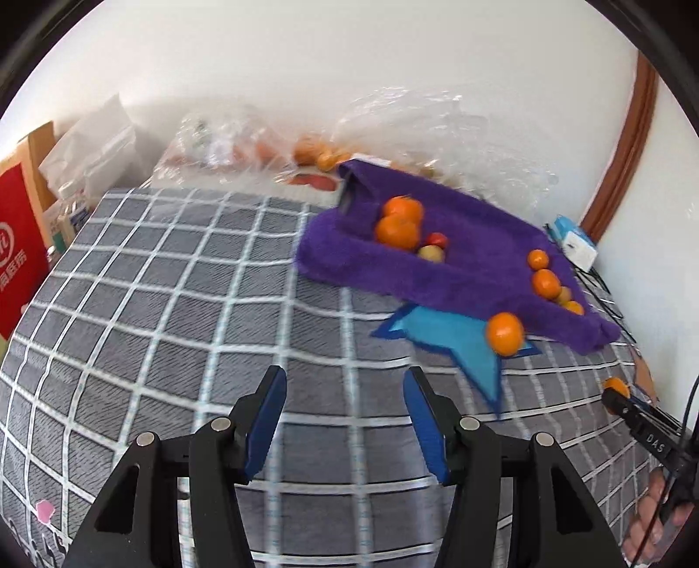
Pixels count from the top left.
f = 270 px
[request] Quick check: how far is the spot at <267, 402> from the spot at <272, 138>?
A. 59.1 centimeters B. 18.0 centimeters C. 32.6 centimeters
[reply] C
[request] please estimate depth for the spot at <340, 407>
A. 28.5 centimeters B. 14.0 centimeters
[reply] B
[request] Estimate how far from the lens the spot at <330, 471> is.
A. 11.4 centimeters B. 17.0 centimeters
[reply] A
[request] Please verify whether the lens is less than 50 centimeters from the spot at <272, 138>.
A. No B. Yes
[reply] B
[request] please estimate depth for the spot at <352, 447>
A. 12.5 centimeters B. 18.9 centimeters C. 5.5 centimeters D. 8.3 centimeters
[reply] A
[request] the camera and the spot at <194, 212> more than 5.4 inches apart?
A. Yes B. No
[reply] A
